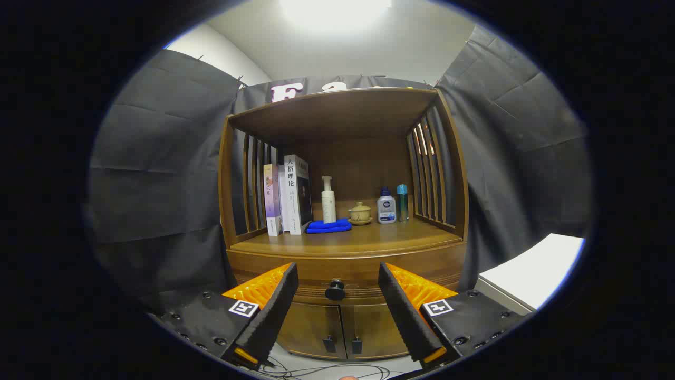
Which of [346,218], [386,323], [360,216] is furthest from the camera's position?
[346,218]

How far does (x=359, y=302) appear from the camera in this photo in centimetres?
27.9

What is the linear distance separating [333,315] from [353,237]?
0.225 m

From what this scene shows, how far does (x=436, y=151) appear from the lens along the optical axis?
388 mm

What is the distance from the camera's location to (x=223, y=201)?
0.346 meters

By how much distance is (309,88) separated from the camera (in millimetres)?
1408

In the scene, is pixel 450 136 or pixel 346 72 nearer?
pixel 450 136

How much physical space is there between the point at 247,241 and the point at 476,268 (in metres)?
1.211

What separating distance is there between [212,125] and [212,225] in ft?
2.533

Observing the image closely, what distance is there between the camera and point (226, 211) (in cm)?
35.3

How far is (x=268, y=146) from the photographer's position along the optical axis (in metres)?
0.589

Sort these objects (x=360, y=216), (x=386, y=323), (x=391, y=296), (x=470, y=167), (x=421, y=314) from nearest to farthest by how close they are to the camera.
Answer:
(x=421, y=314), (x=391, y=296), (x=386, y=323), (x=360, y=216), (x=470, y=167)

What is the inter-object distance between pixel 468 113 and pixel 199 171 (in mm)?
1961

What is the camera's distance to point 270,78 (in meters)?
1.849

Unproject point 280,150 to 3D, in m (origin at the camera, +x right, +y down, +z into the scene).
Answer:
(-0.263, -0.227, 0.683)

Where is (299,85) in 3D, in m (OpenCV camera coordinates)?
(-0.432, -1.317, 1.381)

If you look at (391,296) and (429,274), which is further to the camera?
(429,274)

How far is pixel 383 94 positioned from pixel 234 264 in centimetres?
58.4

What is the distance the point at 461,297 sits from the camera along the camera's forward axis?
0.203 feet

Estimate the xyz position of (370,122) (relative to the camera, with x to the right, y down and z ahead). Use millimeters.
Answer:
(94, -273, 502)

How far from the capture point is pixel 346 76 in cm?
143.4

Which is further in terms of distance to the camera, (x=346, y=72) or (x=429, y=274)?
(x=346, y=72)

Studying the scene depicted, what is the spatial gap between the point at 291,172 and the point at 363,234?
28.8 centimetres
